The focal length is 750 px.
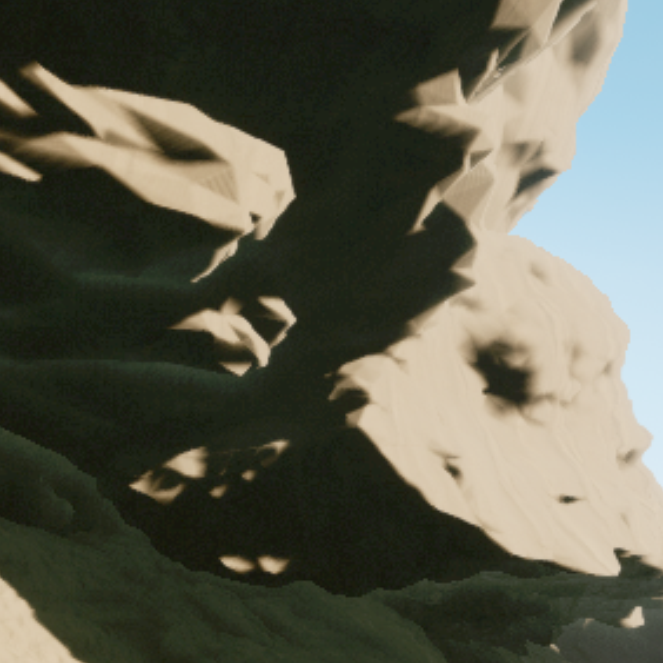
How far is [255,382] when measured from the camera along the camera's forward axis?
22435 millimetres

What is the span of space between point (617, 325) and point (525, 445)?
6809 mm

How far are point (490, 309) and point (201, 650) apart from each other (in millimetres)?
13362

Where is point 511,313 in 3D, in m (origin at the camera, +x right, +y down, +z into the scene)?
(5.46, -0.82, 25.92)

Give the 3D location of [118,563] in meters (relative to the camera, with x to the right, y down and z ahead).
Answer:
(-6.13, 6.37, 22.07)

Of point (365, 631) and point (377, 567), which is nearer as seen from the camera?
point (377, 567)

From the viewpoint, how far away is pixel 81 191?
504 inches

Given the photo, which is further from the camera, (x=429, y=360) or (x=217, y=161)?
(x=429, y=360)

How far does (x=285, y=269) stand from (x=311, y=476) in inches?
198

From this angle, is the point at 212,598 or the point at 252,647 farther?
the point at 212,598

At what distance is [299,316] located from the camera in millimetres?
21347

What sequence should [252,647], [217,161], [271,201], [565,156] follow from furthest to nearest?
[565,156]
[252,647]
[271,201]
[217,161]

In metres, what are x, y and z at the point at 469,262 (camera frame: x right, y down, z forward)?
(3.53, -2.04, 21.41)

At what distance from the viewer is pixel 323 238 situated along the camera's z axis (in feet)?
63.1

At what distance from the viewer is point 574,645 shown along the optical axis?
8015 centimetres

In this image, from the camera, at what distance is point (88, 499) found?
27.0m

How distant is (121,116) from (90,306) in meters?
4.93

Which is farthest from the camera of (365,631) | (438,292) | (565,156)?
(565,156)

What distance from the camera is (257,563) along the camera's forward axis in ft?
57.1

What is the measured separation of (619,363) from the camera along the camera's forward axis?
2749 centimetres

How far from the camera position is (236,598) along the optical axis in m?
24.0

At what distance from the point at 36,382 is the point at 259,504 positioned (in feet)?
21.9

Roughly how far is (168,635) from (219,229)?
10560 millimetres
